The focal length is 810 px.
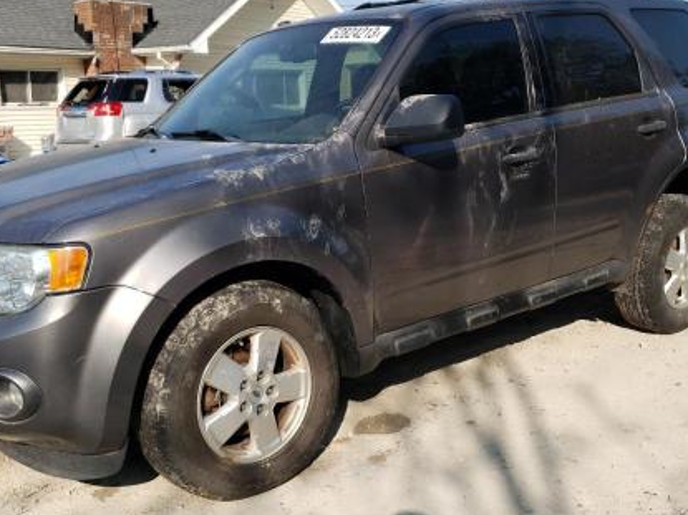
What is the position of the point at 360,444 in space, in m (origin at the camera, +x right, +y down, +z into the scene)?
(0.07, 0.83, 3.59)

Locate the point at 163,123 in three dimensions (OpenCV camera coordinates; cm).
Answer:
(-95, -70, 418)

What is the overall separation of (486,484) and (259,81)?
220 cm

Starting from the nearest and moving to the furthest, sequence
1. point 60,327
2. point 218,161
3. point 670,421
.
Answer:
point 60,327
point 218,161
point 670,421

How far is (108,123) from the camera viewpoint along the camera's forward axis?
42.2ft

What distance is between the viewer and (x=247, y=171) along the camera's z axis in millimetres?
3071

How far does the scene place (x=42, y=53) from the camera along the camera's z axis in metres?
18.2

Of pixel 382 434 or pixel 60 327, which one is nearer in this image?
pixel 60 327

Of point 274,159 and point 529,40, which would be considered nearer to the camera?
point 274,159

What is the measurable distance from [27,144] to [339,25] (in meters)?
16.5

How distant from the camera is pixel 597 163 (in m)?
4.20

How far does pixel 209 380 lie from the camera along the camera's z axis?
116 inches

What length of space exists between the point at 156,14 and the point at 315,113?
18.9 metres

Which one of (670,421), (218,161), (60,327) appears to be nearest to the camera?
(60,327)

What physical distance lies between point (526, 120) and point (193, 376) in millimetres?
2072

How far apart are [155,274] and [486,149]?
172cm

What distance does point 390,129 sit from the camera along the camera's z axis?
332 cm

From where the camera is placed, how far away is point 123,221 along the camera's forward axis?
2.74 m

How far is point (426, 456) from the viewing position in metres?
3.47

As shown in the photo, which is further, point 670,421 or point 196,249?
point 670,421

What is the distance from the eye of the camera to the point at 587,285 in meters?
4.34

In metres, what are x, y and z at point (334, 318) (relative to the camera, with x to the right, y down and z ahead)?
(-0.04, 0.25, 3.34)

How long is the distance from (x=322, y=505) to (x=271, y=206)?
116 centimetres
